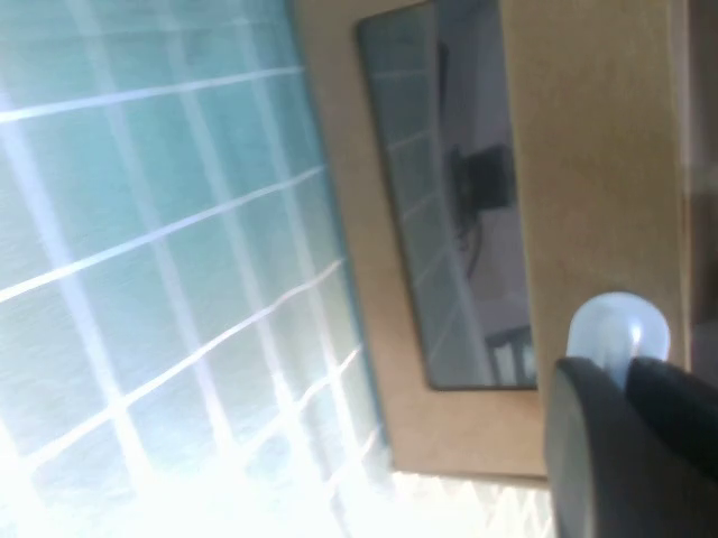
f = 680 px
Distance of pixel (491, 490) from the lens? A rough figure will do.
50 centimeters
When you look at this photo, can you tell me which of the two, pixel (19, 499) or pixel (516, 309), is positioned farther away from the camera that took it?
Pixel (516, 309)
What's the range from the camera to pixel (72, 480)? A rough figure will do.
21 centimeters
